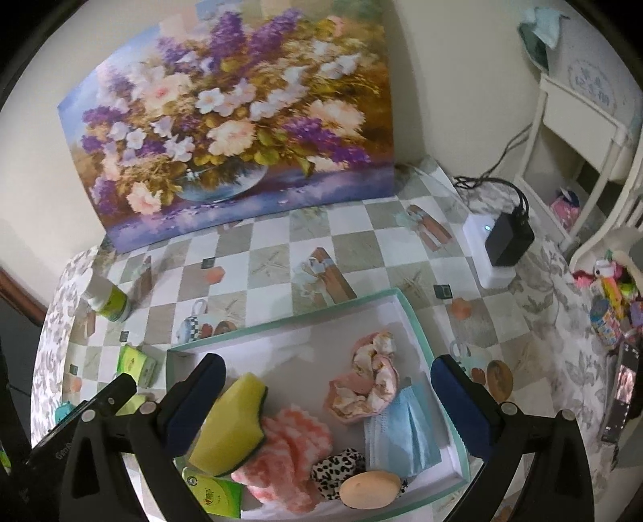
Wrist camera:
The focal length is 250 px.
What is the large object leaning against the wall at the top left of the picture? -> It is a painting of a bouquet of flowers.
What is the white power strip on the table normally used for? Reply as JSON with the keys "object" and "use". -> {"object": "power strip", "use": "supplying electricity to plugged-in devices"}
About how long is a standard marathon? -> About 42 kilometres (26 miles)
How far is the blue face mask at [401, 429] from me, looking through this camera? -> roughly 7.3in
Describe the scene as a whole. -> A table with a checked, patterned cover stands against a pale wall, with a colourful picture propped up at the back. A shallow tray near the front holds a mix of small household items, and the dark jaws of a gripper reach in from the bottom. White shelving with assorted things on it stands to the right.
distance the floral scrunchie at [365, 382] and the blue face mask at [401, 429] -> roughly 2.3in
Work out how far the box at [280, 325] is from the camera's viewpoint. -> roughly 10.7in
